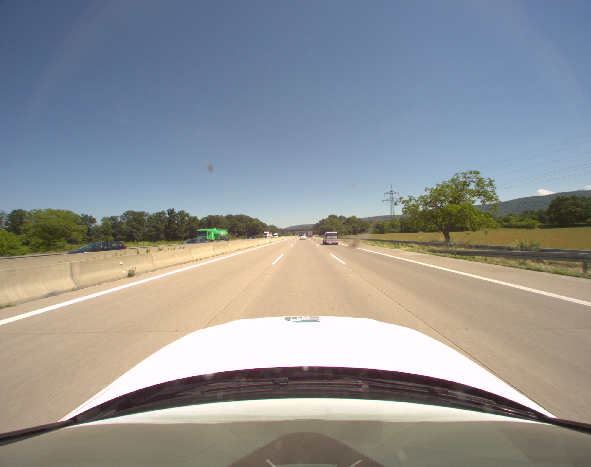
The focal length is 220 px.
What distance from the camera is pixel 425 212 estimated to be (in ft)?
104

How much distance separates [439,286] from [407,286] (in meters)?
0.86

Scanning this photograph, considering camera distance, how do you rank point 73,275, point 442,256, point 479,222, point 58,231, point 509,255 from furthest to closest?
point 58,231 > point 479,222 > point 442,256 > point 509,255 > point 73,275

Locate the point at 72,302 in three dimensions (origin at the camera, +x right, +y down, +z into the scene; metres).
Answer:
(-5.49, 1.67, 5.33)

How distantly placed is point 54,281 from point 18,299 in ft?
3.12

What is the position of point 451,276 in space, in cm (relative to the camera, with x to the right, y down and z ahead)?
(524, 151, 762)

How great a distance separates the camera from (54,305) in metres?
5.05

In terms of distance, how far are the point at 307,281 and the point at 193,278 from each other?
13.9ft

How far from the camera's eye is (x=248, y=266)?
35.9 ft

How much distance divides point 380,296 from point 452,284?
2.86 meters

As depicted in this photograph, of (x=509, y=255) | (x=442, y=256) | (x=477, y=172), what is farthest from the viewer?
(x=477, y=172)

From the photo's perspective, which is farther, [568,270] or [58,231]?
[58,231]

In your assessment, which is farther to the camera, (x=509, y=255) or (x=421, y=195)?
(x=421, y=195)

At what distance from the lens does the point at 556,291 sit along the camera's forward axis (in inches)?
222

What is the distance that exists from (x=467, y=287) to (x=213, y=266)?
10227 millimetres

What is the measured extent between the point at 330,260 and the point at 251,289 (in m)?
7.26

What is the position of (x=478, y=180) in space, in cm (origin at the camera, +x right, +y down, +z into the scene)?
(2100, -602, 2602)

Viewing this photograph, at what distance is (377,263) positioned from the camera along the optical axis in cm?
1140

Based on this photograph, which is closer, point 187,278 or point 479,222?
point 187,278

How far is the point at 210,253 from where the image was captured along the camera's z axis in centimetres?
1640

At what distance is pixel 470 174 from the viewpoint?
2632 centimetres

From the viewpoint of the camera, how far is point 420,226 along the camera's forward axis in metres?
35.1

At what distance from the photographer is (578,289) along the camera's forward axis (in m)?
5.77
